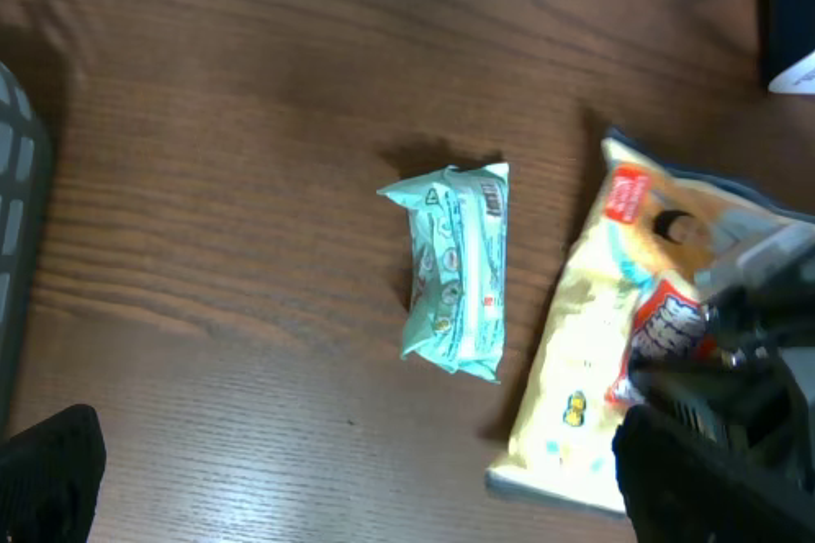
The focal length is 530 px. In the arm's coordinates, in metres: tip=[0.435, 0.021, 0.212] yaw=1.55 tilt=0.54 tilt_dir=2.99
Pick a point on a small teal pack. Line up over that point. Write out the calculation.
Small teal pack: at (454, 200)
Going straight down, the gripper lands at: (323, 336)
Error right in the picture ≈ 0.067 m
Error up in the picture ≈ 0.075 m
Picture right, in the arm's axes = (cos(yaw), sin(yaw)) = (cos(1.55), sin(1.55)) = (0.021, 1.000)
Picture up, in the arm's axes = (-sin(yaw), cos(yaw)) = (-1.000, 0.021)
Move = error right × picture right + error up × picture up = 0.067 × (0.021, 1.000) + 0.075 × (-1.000, 0.021) = (-0.074, 0.069) m
Target = tip + move = (0.435, 0.021) + (-0.074, 0.069) = (0.361, 0.090) m
Length of the move = √((-0.074)² + 0.069²) = 0.101 m
Already lined up (within 0.02 m)? 0.101 ≥ 0.02, so no
